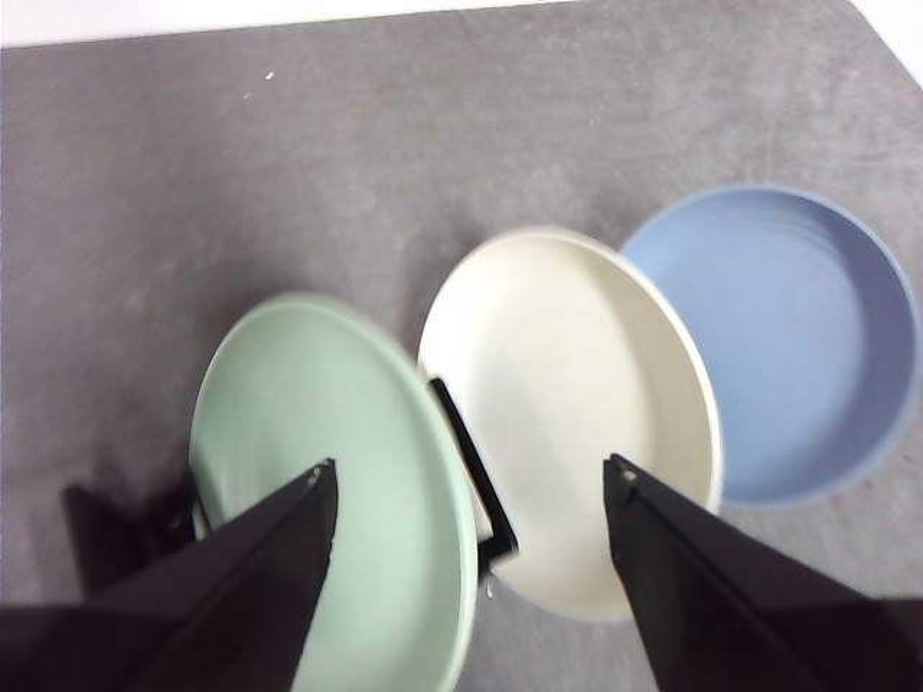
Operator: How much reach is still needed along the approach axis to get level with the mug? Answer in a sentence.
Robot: No mug in view, so I can't say.
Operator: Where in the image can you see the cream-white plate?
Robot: (579, 402)
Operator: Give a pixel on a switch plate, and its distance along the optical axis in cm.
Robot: I can't spot any switch plate.
